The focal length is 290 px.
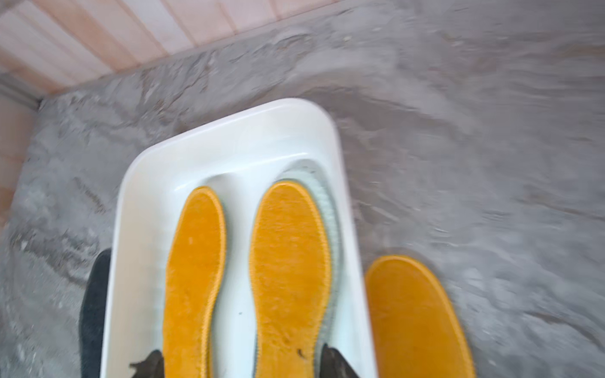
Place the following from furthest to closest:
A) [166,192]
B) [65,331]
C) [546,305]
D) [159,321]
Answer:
[65,331]
[166,192]
[159,321]
[546,305]

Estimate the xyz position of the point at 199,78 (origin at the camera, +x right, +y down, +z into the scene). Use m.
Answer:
(-0.157, -0.156, 0.420)

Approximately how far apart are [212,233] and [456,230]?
0.733ft

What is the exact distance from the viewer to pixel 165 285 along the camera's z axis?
0.324 m

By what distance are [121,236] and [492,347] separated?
1.139ft

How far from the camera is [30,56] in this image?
49.6 cm

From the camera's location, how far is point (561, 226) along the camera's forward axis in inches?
9.77

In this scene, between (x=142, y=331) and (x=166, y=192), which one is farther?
(x=166, y=192)

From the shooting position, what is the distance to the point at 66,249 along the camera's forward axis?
420 mm

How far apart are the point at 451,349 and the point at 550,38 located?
0.250 meters

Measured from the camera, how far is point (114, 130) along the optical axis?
461 millimetres

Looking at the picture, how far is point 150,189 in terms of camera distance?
0.321 m

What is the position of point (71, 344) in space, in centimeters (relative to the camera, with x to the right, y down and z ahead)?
(-34.1, 21.6, 36.0)

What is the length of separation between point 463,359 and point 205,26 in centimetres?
48.2

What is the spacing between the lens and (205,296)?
0.916 ft

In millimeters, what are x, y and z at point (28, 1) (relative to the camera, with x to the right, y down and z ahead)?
(-432, -280, 390)

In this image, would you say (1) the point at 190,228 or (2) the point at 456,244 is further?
(1) the point at 190,228

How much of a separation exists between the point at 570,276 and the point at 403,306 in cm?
10.7

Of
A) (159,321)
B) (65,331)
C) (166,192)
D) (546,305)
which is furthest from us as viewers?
(65,331)

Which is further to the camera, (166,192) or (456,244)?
(166,192)

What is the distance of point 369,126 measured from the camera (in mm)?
313

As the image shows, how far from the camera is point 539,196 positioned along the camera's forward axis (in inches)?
10.11

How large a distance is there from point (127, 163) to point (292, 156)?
0.955ft
